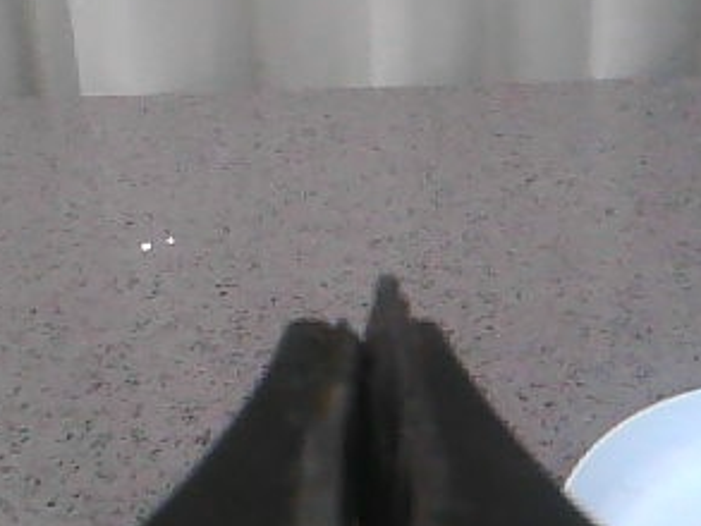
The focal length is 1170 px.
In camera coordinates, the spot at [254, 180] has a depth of 60.9 cm.
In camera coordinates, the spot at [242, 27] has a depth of 70.5 cm.
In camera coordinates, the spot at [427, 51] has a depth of 69.7 cm.
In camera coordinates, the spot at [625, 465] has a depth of 39.1 cm.
